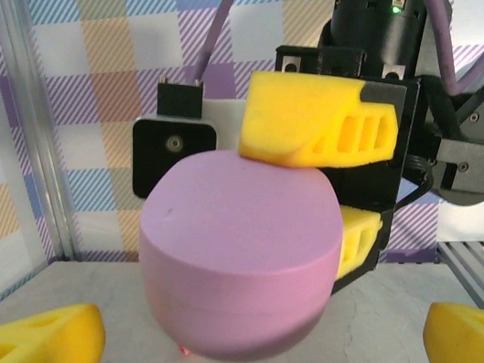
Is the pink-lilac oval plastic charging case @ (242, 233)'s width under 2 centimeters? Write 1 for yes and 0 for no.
0
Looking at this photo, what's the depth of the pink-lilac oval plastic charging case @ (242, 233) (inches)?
Its depth is about 2.5 inches.
